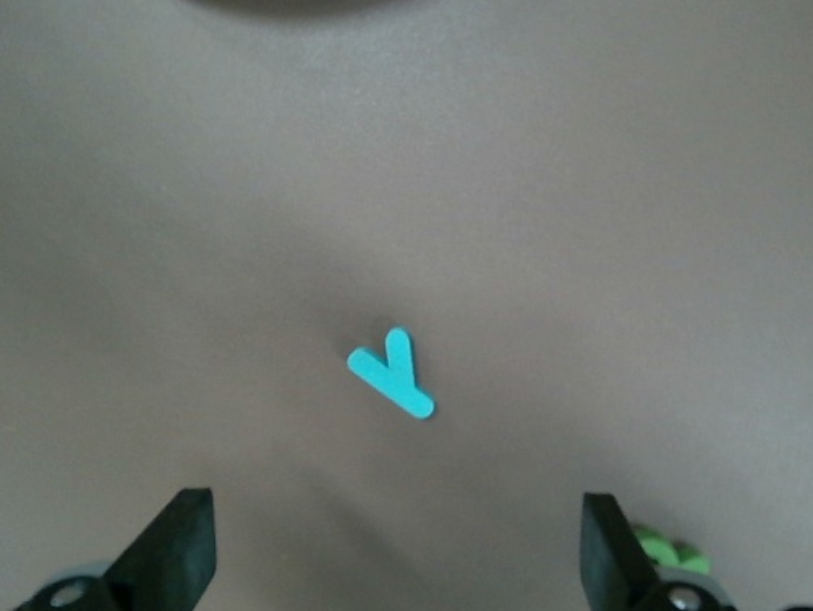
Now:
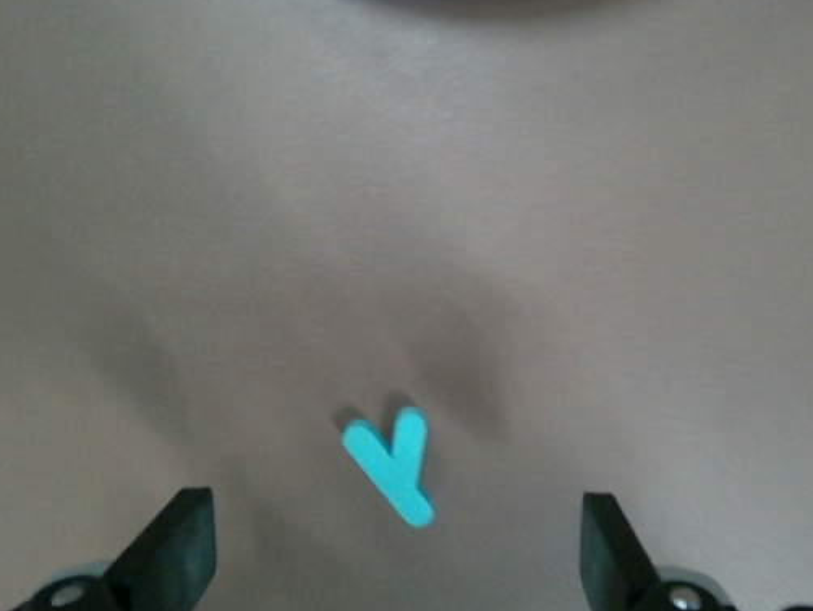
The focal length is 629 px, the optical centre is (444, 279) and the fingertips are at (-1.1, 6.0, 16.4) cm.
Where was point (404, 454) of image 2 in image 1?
[398, 364]
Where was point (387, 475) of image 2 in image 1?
[389, 383]
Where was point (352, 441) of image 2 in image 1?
[355, 365]
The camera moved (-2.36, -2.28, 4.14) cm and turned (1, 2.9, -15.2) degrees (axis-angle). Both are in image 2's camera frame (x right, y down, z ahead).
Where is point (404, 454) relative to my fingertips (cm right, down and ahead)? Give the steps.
Same point in image 1: (398, 364)
Lens distortion: small
Corrected for the turn = (398, 364) rotated by (-1, -2.9, 15.2) degrees = (344, 356)
Parallax in y = 356 - 454 = -98 px
Pixels from centre = 356 - 279 = 77 px
Depth = (focal length * move down - pixels from centre * move ahead) / parallax = (629 * (-2.28) - 77 * 4.14) / (-98) = (-1434.12 - 318.78) / (-98) = -1752.9 / (-98) = 17.9 cm
Right of the camera = (x - centre x) * depth / focal length = (404 - 444) * 17.9 / 629 = -1.1 cm
Down from the camera = (y - centre y) * depth / focal length = (454 - 279) * 17.9 / 629 = 5.0 cm
From the fingertips = (right, down, depth) - fingertips = (-1.1, 5.0, 17.9) - (-1.1, 6.0, 16.4) = (0.0, -1.0, 1.5) cm
Between the fingers? no
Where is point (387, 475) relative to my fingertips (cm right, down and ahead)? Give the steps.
Same point in image 1: (389, 383)
Lens distortion: small
Corrected for the turn = (389, 383) rotated by (-1, -2.9, 15.2) degrees = (330, 372)
Parallax in y = 372 - 475 = -103 px
Pixels from centre = 372 - 279 = 93 px
Depth = (focal length * move down - pixels from centre * move ahead) / parallax = (629 * (-2.28) - 93 * 4.14) / (-103) = (-1434.12 - 385.02) / (-103) = -1819.14 / (-103) = 17.7 cm
Right of the camera = (x - centre x) * depth / focal length = (387 - 444) * 17.7 / 629 = -1.6 cm
Down from the camera = (y - centre y) * depth / focal length = (475 - 279) * 17.7 / 629 = 5.5 cm
From the fingertips = (right, down, depth) - fingertips = (-1.6, 5.5, 17.7) - (-1.1, 6.0, 16.4) = (-0.5, -0.5, 1.3) cm
Between the fingers? maybe
